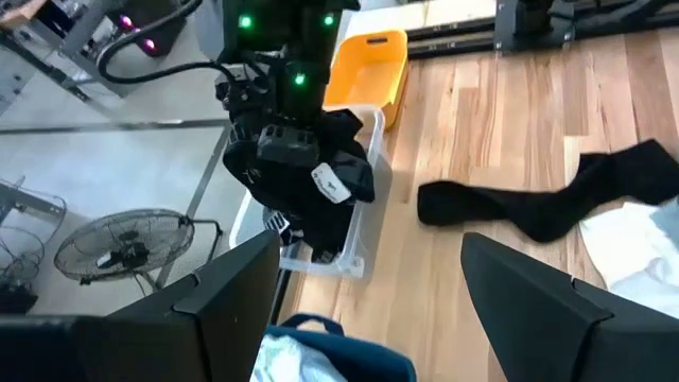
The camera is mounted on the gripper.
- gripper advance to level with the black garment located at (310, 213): 31.2 centimeters
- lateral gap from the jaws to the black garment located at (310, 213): 5.2 centimeters to the left
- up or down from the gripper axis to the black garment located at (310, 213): down
